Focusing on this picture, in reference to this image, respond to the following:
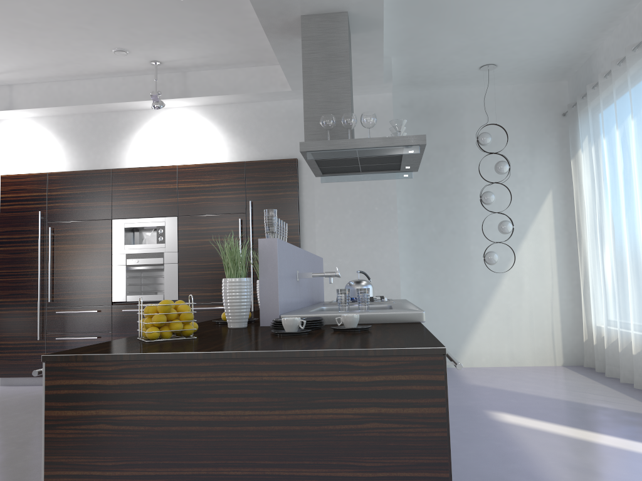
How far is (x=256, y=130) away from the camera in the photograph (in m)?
6.43

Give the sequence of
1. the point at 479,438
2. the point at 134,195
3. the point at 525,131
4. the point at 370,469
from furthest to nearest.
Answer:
the point at 525,131, the point at 134,195, the point at 479,438, the point at 370,469

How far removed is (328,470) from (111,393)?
72cm

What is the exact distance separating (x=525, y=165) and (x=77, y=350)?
618cm

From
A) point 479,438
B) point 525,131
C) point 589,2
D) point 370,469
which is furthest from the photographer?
point 525,131

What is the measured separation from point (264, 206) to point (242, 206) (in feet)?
0.81

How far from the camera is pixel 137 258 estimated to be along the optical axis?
6.40 meters

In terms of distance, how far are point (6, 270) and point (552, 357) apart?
21.6ft

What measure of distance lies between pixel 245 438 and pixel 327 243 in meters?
4.58

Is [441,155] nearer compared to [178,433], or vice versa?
[178,433]

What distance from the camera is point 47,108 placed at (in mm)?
6448

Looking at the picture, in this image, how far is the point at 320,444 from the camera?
1671 mm

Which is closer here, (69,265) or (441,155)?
(69,265)

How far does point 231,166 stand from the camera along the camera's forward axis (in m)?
6.36

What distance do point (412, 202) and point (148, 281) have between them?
11.0ft

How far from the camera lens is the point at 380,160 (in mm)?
4476

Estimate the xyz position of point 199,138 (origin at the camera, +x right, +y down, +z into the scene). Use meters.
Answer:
(-1.42, -1.20, 6.50)

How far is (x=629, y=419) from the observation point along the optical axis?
13.4ft

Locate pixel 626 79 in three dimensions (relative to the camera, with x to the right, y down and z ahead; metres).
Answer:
(2.87, -1.51, 5.22)

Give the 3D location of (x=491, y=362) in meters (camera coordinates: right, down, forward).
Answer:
(2.08, 1.49, 6.77)

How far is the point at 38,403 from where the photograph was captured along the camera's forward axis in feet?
17.8

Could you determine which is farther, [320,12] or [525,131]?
[525,131]

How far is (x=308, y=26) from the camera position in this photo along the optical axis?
4.41 metres
